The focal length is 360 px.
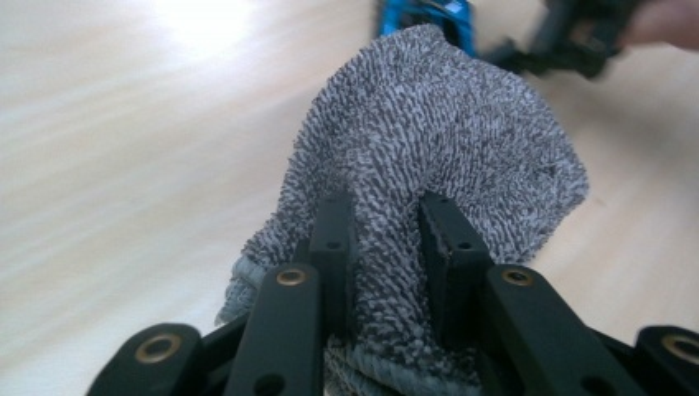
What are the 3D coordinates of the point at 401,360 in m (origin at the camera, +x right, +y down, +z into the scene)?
(0.011, 0.034, 0.074)

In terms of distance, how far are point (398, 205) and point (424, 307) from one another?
0.078 ft

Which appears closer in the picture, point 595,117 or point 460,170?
point 460,170

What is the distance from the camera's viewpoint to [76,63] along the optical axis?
0.652 ft

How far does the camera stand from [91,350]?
0.141 meters

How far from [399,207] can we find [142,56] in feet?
0.660

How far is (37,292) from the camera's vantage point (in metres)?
0.146

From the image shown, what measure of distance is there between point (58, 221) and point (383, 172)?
6.23 inches

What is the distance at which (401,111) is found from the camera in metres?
0.093

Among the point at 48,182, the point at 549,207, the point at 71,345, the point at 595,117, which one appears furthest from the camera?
the point at 595,117

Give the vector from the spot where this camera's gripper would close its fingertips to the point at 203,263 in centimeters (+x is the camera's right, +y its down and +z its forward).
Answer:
(-7.7, 2.2, 5.0)

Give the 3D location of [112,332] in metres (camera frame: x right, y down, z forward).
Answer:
(-0.097, 0.055, 0.145)

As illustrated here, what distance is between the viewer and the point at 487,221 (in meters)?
0.093

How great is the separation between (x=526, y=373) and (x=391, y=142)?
5.7 centimetres

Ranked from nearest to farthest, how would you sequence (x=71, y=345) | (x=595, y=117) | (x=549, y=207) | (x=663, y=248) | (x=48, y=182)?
1. (x=549, y=207)
2. (x=71, y=345)
3. (x=48, y=182)
4. (x=663, y=248)
5. (x=595, y=117)

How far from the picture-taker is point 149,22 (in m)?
0.221

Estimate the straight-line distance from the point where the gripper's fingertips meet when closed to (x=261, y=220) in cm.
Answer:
8.4

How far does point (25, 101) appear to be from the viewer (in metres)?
0.183

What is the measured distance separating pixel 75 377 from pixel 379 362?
132mm

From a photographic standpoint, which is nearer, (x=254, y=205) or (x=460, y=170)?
(x=460, y=170)

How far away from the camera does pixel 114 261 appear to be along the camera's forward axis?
157 mm

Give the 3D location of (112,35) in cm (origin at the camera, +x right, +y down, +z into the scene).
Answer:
(-14.1, -9.7, 21.2)

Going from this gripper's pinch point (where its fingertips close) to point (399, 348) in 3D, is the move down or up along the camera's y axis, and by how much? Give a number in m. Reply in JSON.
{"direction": "down", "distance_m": 0.024}

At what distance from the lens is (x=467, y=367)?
0.245ft

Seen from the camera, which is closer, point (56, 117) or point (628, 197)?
point (56, 117)

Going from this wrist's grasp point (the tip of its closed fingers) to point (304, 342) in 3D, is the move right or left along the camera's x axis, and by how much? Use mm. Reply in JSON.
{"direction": "left", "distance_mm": 16}

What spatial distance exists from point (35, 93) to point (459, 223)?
22.6cm
